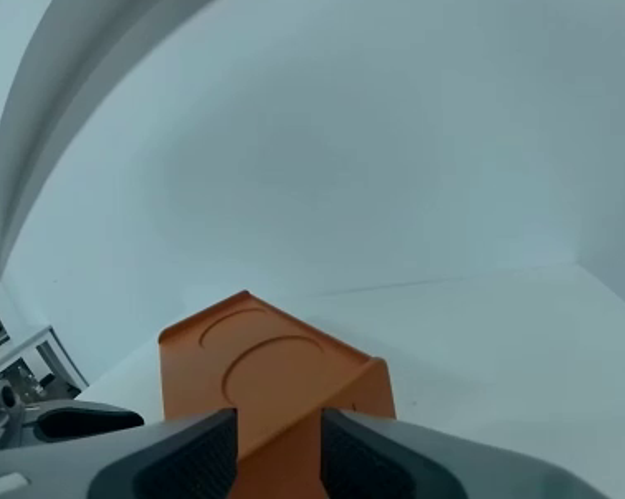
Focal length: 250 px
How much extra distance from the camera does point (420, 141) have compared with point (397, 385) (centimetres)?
9.7 centimeters

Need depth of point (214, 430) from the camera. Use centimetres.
7.8 centimeters

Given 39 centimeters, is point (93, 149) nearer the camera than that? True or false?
False

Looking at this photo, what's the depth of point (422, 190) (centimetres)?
34.1 centimeters

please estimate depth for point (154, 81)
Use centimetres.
38.5 centimeters

